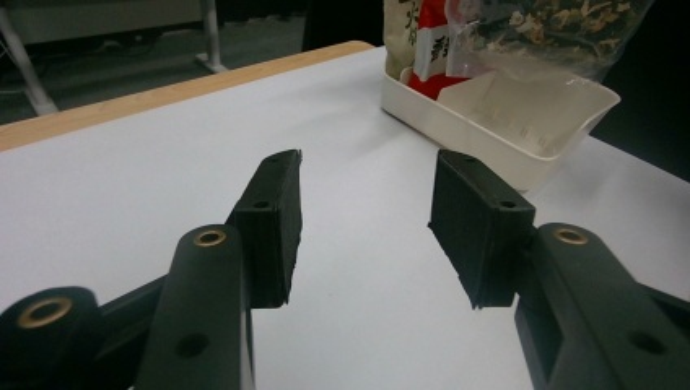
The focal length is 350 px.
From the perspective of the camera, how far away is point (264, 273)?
0.274 ft

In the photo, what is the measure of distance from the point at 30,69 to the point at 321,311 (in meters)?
1.65

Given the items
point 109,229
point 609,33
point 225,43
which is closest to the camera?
point 109,229

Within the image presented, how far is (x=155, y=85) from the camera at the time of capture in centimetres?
166.9

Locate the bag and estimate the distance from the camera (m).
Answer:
(523, 33), 0.317 m

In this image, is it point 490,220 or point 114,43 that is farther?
point 114,43

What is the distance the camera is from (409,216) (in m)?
0.33

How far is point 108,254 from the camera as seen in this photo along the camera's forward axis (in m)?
0.25

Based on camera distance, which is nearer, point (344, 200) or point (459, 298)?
point (459, 298)

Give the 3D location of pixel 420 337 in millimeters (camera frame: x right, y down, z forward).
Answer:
(52, 98, 242)

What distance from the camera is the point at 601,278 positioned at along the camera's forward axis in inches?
2.47

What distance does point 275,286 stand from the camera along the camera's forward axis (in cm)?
8.5

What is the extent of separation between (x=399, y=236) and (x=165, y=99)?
0.33 meters

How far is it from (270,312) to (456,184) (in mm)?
183

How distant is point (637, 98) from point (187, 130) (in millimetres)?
585

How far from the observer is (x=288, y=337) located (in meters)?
0.23

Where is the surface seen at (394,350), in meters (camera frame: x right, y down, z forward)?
(0.033, 0.103, 0.233)

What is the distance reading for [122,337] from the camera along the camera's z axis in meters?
0.06

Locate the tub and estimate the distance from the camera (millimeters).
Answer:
(495, 137), 355 millimeters
